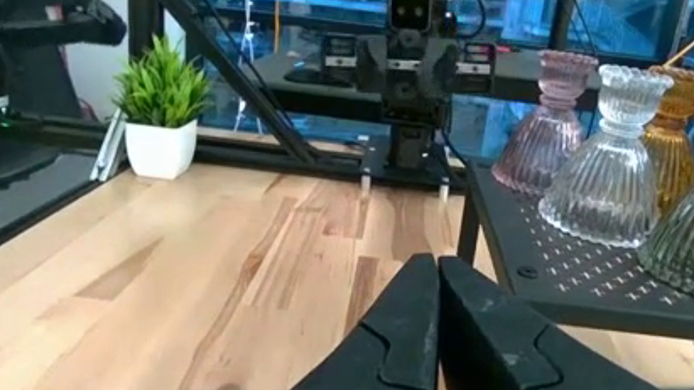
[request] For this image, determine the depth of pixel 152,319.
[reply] about 42.2 centimeters
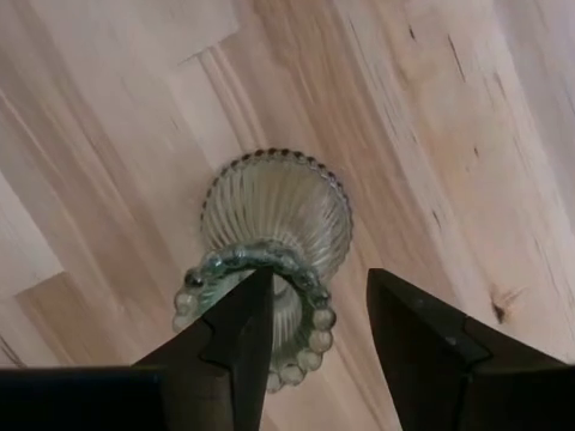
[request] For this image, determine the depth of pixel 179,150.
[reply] about 17.3 centimeters
